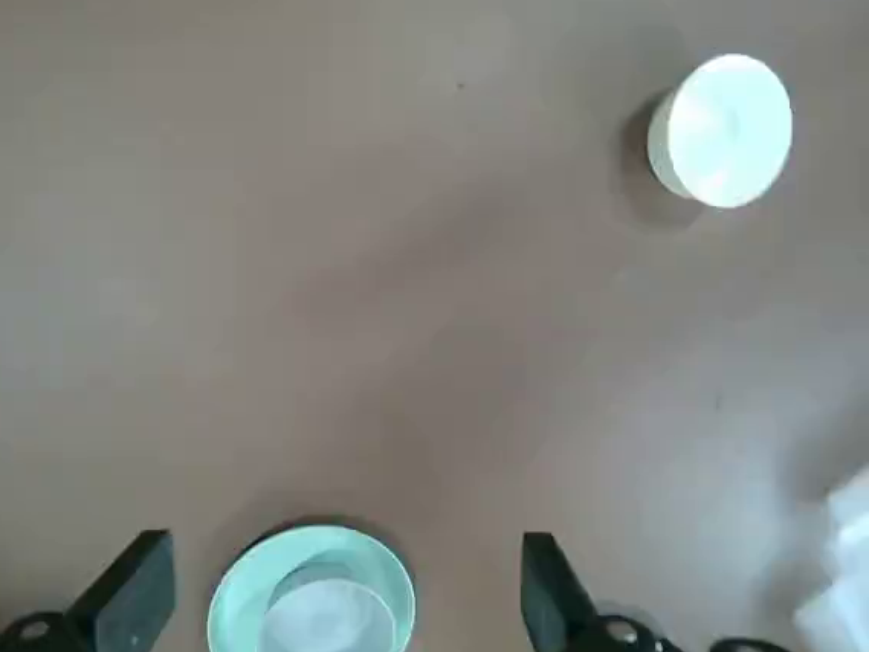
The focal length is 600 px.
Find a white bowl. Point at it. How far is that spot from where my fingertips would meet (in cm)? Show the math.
Where the fingertips would meet: at (351, 541), depth ≈ 15.6 cm
White bowl: at (723, 129), depth ≈ 53.5 cm
Forward = object depth - fingertip depth = 53.5 - 15.6 = 37.9 cm
Right of the fingertips ≈ 31.8 cm
Down from the fingertips ≈ -25.1 cm
Straight-line distance = √(forward² + right² + down²) = √(37.9² + 31.8² + (-25.1)²) = 55.5 cm
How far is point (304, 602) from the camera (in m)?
0.533
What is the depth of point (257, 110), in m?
0.455
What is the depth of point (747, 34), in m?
0.526
